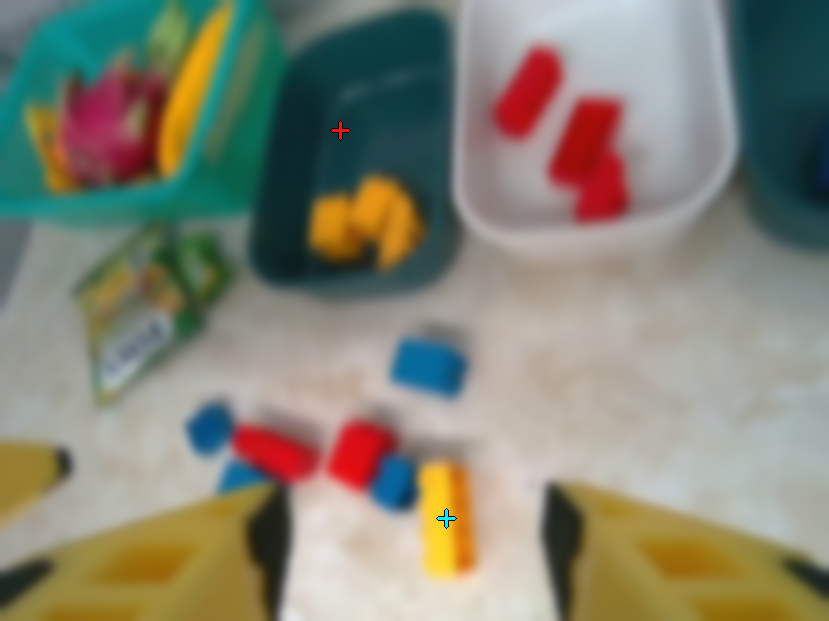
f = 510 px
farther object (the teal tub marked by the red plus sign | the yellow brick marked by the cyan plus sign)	The teal tub
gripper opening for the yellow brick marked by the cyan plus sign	0.032 m
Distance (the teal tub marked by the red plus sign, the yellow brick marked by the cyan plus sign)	0.363 m
